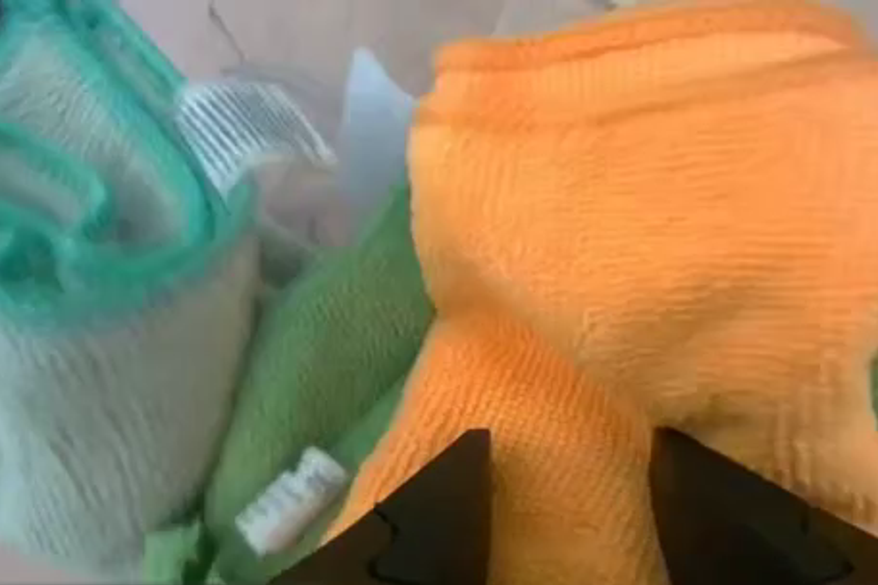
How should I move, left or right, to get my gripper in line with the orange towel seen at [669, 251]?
right
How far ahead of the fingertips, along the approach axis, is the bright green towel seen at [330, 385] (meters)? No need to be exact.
0.02
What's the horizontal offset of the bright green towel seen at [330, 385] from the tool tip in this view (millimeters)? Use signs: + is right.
-48
